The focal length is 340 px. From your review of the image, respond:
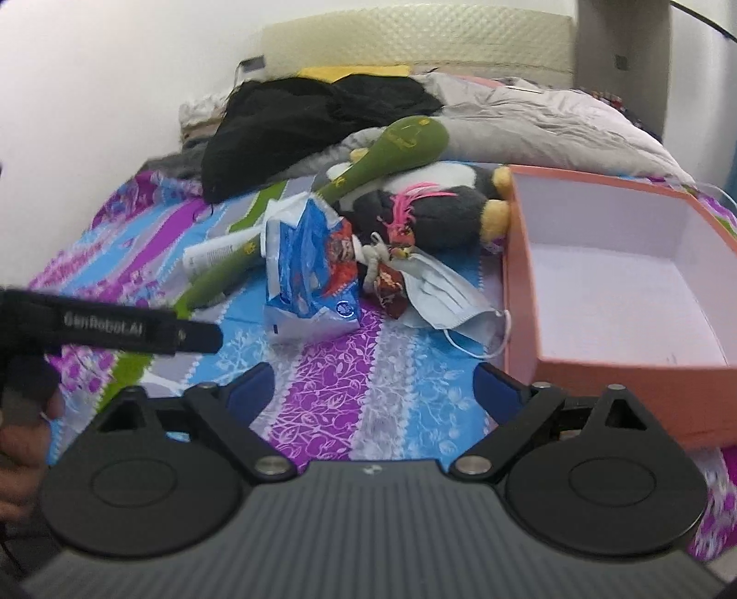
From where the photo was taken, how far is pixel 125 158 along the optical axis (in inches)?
49.61

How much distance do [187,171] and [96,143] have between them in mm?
811

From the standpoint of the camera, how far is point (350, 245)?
39.3cm

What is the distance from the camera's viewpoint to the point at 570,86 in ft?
4.998

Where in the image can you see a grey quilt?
[544, 125]

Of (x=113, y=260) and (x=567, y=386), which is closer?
(x=567, y=386)

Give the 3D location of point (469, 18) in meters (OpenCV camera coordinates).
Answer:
(0.523, -1.463, 1.413)

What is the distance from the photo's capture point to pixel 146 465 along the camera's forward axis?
0.047m

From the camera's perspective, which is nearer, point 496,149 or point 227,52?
point 496,149

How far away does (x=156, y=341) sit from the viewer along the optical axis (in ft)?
0.455

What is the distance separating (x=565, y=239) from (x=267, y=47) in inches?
79.67

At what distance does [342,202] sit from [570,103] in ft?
3.502

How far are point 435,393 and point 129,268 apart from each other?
22.73 inches

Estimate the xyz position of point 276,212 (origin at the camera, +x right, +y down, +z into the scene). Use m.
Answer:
(-0.127, -0.092, 0.427)

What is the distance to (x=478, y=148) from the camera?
640 millimetres

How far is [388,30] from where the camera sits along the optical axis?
1525 mm

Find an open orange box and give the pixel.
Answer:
(594, 369)

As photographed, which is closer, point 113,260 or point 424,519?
point 424,519

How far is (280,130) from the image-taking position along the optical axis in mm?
637
